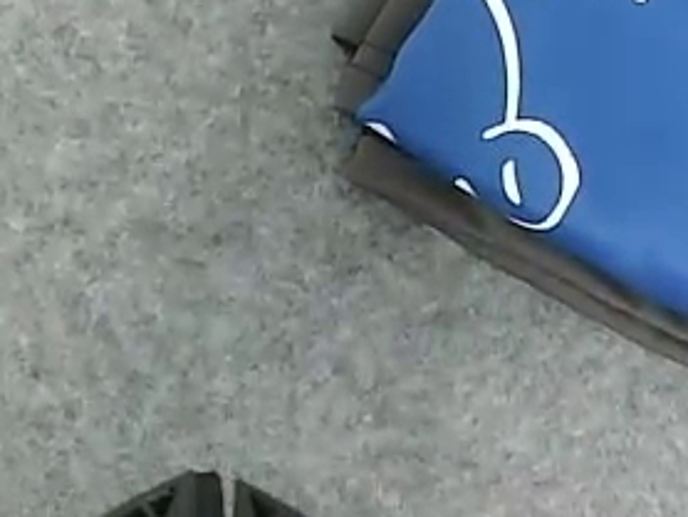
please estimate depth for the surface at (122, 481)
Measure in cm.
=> 26.8 cm
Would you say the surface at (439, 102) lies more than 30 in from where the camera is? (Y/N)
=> N
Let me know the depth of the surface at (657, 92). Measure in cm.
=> 26.4 cm
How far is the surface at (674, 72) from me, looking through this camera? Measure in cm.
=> 26.5 cm
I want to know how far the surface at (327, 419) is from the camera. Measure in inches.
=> 10.9 in
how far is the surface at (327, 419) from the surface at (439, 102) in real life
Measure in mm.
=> 82 mm
